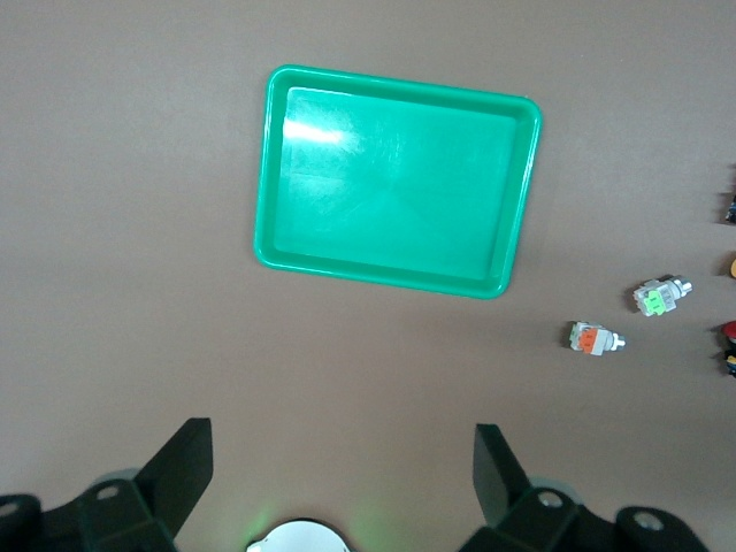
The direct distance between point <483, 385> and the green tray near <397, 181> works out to thirty-one centimetres.
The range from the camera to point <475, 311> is sixty-two centimetres.
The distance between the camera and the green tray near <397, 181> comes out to fifty-eight centimetres.
